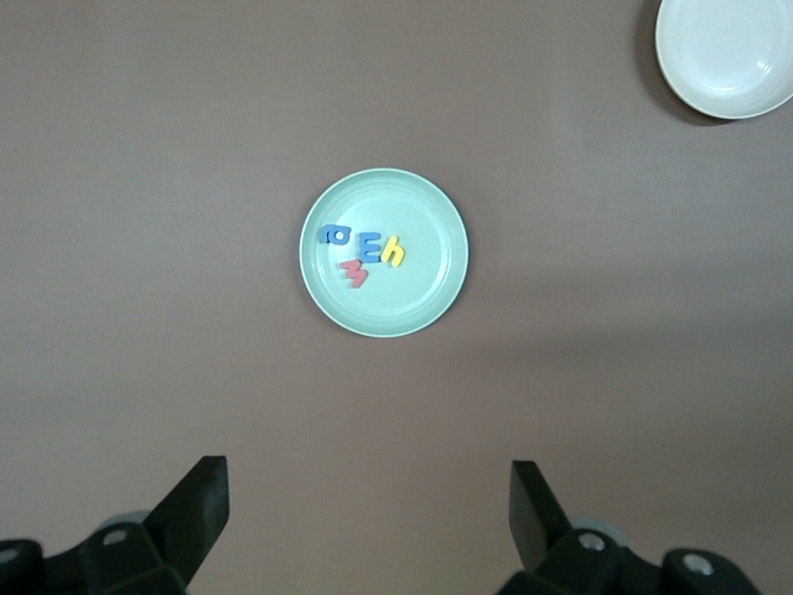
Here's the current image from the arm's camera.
Q1. How about the blue plate, does it exceed 0.3 m across?
(A) No (B) Yes
A1. A

Q2. In this picture, how far from the camera is the blue plate?
(A) 0.303 m (B) 0.591 m
A2. B

